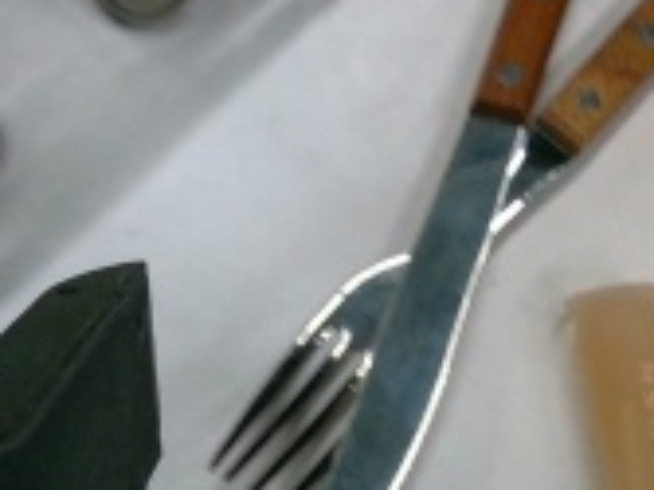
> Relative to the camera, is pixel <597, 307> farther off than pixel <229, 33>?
no
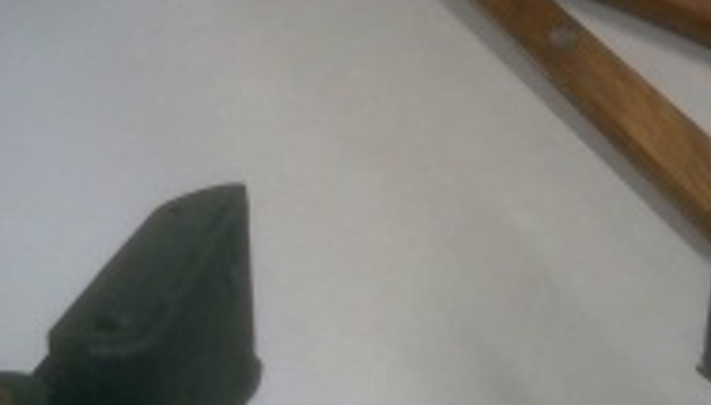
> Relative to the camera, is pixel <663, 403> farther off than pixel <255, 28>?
no
